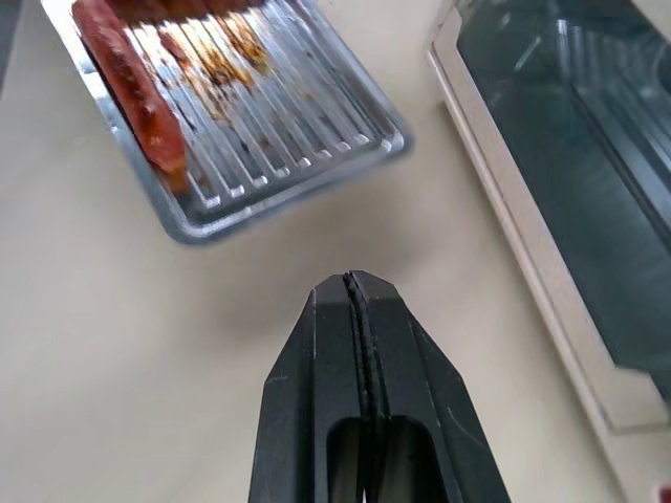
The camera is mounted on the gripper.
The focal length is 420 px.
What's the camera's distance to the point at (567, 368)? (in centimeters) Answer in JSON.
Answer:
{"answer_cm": 22}
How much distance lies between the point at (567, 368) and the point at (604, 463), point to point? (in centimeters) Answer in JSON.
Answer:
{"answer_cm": 5}
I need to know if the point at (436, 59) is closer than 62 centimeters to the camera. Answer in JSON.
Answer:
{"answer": true}
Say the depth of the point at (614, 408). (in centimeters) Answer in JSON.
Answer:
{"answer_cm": 20}
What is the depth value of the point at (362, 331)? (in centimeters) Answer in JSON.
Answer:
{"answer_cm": 7}
